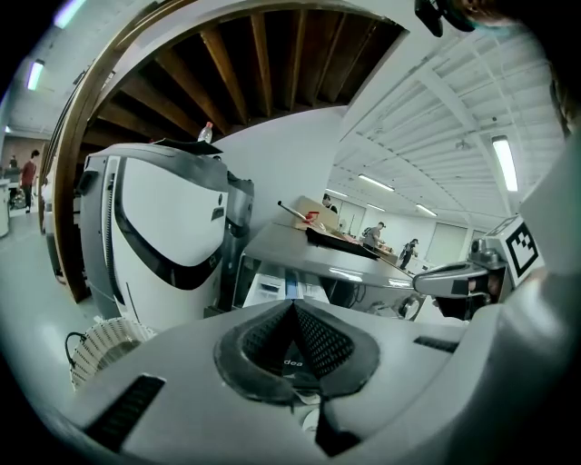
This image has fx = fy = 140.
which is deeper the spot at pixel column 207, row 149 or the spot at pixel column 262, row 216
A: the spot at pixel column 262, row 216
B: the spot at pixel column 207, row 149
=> A: the spot at pixel column 262, row 216
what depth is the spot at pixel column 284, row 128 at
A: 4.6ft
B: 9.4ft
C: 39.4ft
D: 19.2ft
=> A: 4.6ft
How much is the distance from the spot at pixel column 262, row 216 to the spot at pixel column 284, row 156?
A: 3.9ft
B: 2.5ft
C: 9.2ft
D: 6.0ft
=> B: 2.5ft
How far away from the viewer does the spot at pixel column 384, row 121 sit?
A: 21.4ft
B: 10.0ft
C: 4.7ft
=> C: 4.7ft
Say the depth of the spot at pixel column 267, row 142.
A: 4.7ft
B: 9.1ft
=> A: 4.7ft
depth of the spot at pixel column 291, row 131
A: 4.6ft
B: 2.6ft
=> A: 4.6ft
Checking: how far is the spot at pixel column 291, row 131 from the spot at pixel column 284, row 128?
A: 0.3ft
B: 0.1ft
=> A: 0.3ft
